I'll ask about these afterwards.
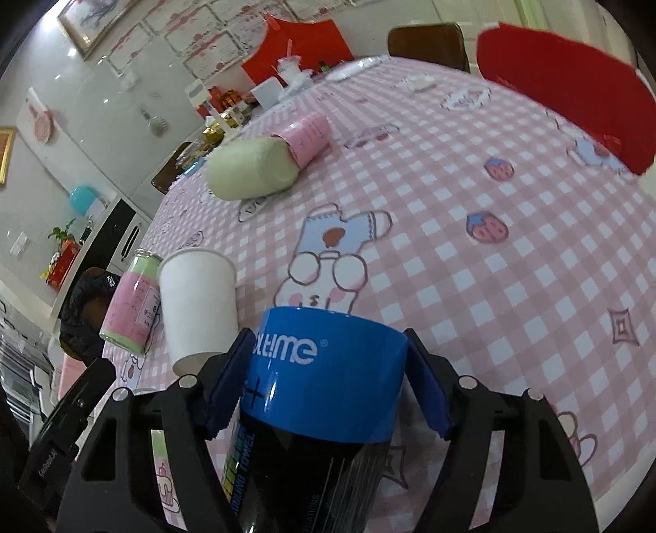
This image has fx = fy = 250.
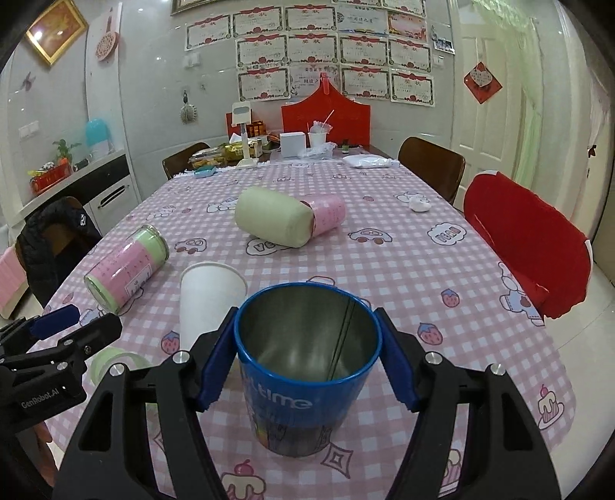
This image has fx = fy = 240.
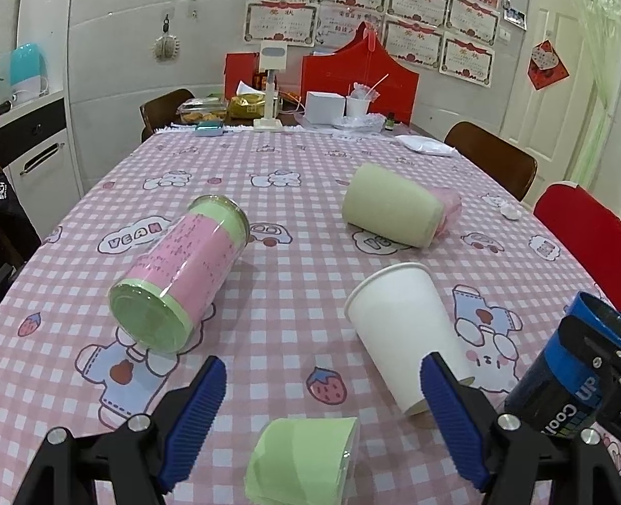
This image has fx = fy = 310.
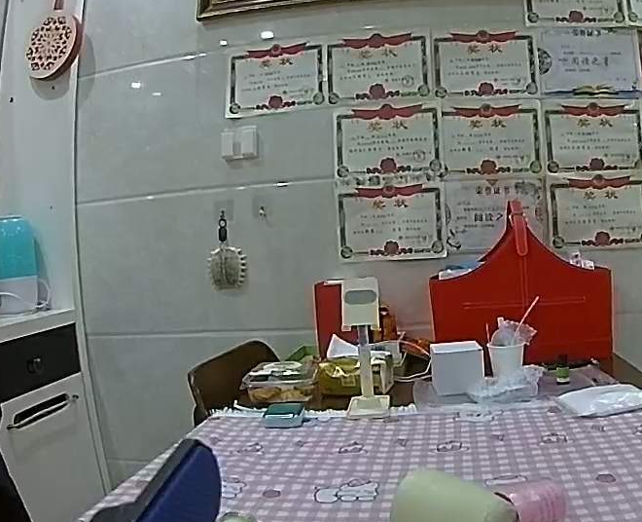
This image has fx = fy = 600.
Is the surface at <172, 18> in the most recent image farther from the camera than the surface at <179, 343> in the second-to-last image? yes
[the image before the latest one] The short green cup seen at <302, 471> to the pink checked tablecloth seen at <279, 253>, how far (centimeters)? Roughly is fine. 24 cm
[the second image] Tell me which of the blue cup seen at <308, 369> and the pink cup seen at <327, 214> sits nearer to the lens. the blue cup
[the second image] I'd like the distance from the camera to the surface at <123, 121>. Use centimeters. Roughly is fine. 103 cm
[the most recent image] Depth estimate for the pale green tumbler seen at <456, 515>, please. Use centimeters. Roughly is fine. 49 cm
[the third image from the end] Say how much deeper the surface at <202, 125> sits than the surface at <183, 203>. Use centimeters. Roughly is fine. 59 cm
